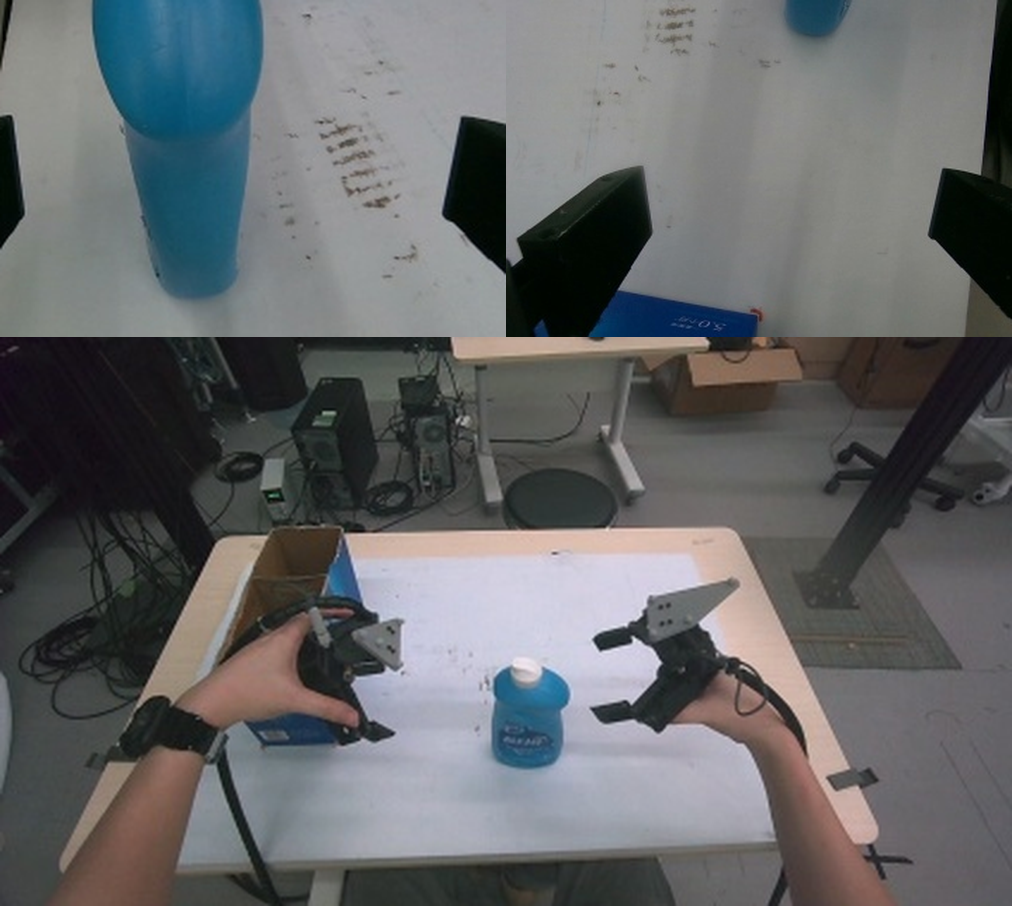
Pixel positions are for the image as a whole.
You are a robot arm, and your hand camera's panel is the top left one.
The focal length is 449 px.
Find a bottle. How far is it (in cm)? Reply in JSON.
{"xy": [184, 97], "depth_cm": 12.2}
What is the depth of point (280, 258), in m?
0.245
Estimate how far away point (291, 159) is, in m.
0.288
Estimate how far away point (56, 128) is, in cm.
31.4
